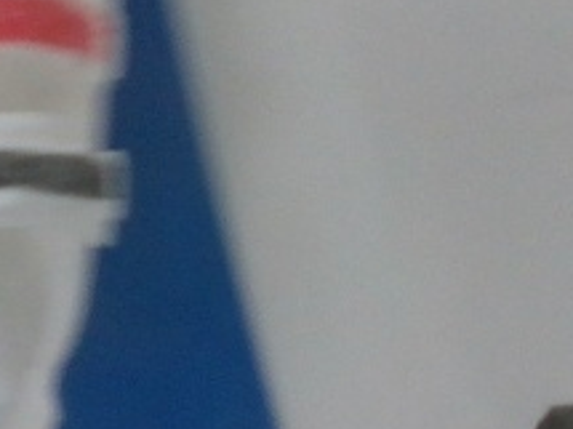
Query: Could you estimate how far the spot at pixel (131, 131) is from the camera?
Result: It's 25.1 cm away.
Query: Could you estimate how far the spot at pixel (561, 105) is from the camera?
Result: It's 30.0 cm away.
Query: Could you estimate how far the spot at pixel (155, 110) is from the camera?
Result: It's 25.2 cm away.
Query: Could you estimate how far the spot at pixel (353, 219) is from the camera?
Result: It's 28.3 cm away.
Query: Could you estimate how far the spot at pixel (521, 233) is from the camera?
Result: It's 30.7 cm away.
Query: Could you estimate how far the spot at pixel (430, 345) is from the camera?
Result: It's 30.6 cm away.
